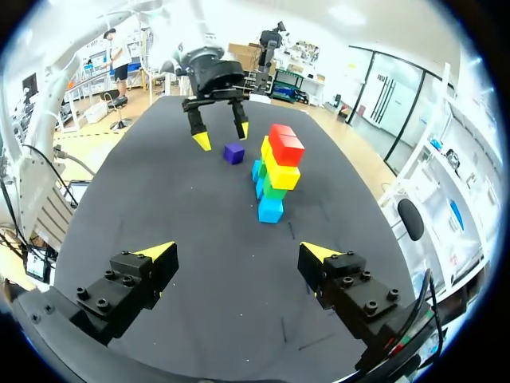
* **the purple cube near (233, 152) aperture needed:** 0.04 m
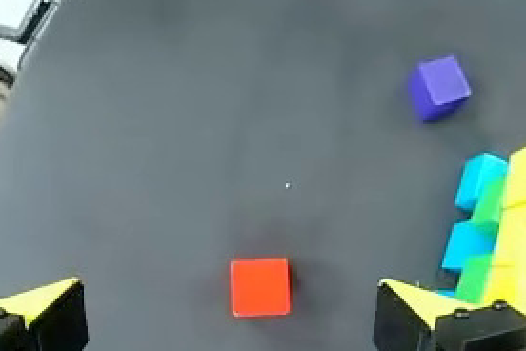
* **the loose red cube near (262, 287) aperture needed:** 0.03 m
